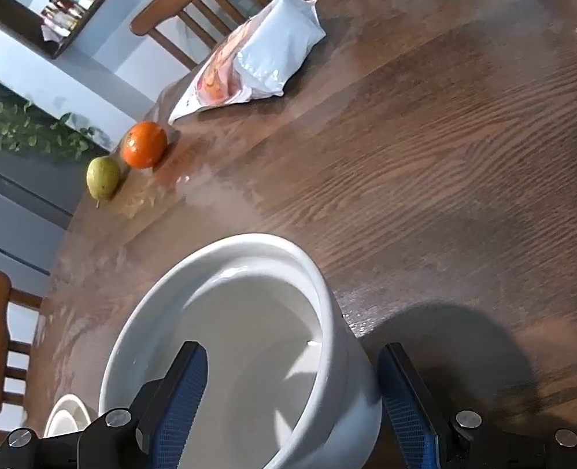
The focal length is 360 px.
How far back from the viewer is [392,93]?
0.215 meters

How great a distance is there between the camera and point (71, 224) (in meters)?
0.645

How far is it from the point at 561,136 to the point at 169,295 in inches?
7.33

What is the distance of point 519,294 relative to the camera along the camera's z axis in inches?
4.63

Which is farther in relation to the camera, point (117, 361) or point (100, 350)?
point (100, 350)

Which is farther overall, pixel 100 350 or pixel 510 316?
pixel 100 350

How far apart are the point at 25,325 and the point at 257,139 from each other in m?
1.926

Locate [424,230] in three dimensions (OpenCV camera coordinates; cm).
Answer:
(6.3, -0.2, 15.9)

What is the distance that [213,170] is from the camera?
317mm

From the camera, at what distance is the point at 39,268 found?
136.9cm

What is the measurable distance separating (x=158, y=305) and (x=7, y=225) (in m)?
1.474

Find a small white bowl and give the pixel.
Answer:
(236, 324)

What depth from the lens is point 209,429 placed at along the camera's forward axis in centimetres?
12.5

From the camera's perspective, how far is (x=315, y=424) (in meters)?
0.069

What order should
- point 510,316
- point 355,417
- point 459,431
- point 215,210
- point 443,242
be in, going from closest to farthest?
point 459,431
point 355,417
point 510,316
point 443,242
point 215,210

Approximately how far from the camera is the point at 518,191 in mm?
135

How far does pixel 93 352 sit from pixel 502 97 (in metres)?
0.417

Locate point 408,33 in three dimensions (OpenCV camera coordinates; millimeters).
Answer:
(92, -158, 234)
